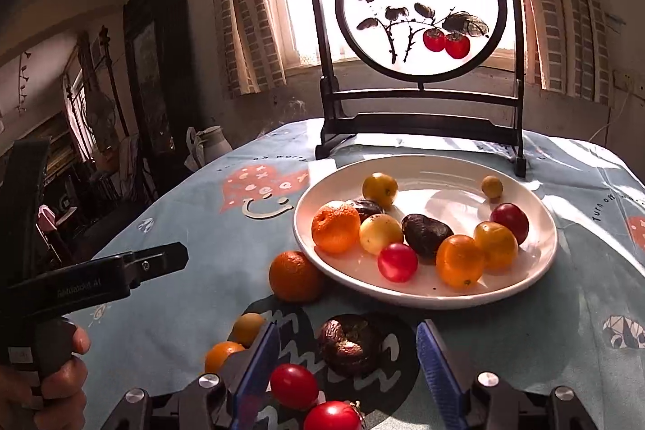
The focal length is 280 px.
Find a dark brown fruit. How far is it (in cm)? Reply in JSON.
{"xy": [349, 344], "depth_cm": 16.6}
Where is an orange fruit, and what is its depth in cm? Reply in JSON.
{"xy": [294, 279], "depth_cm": 20.4}
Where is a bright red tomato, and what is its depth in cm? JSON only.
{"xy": [331, 426], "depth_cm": 12.3}
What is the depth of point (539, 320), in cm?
17.1
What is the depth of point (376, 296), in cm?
17.3
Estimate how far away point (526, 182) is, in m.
0.34
